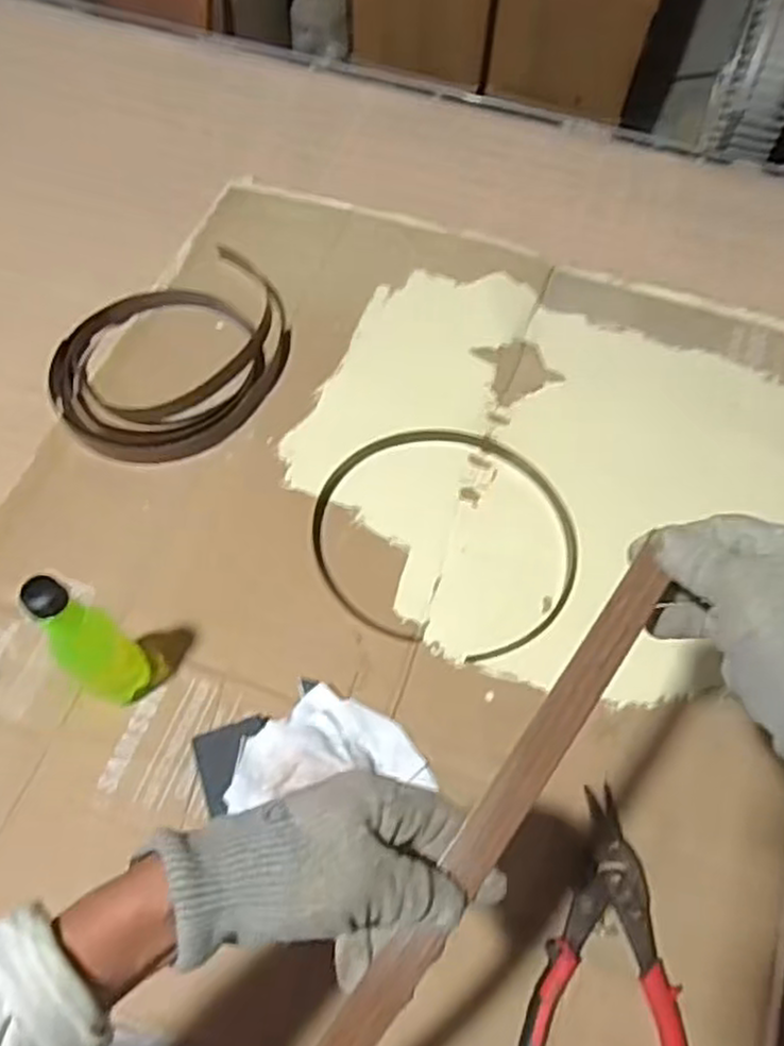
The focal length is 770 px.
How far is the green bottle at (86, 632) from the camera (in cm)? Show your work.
Opposite edges: (24, 582), (142, 697)
Real size ≈ 13.8 cm
Size in pixels = √((142 − 24)² + (697 − 582)²) = 165 px
Depth = focal length × real size / size in pixels = 770 × 13.8 / 165 = 64.4 cm
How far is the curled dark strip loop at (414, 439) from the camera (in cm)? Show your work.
Opposite edges: (311, 547), (577, 547)
Real size ≈ 28.3 cm
Size in pixels = 577 − 311 = 266 px
Depth = focal length × real size / size in pixels = 770 × 28.3 / 266 = 81.9 cm
